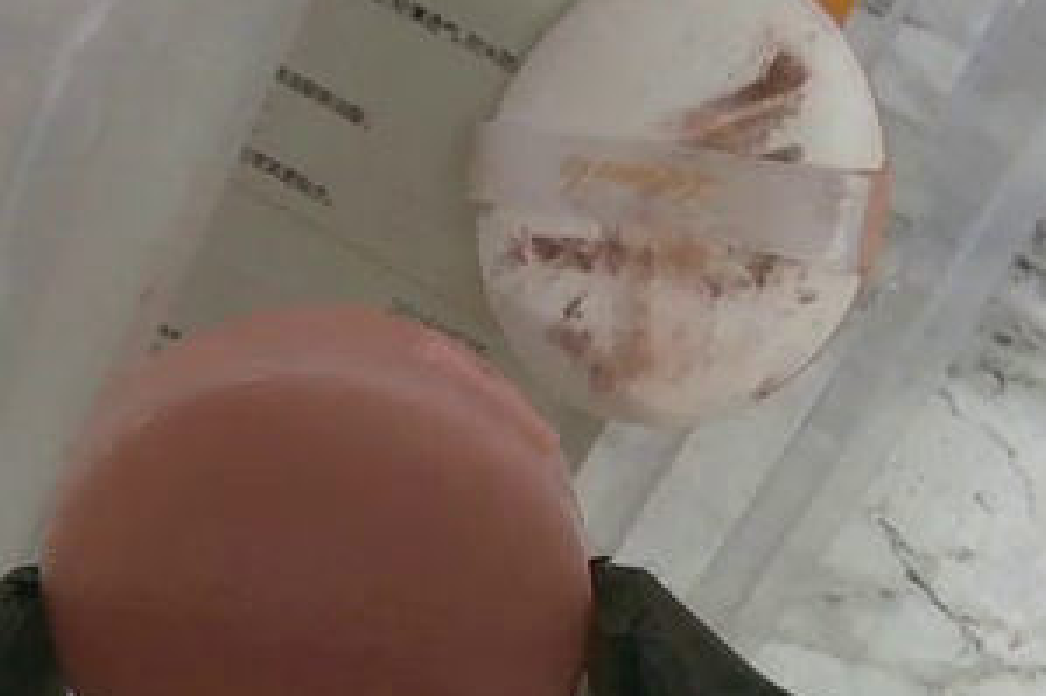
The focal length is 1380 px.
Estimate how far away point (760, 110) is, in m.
0.161
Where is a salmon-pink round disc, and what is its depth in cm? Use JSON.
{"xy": [316, 596], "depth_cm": 13.1}
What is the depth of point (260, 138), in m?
0.185
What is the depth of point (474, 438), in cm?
12.7
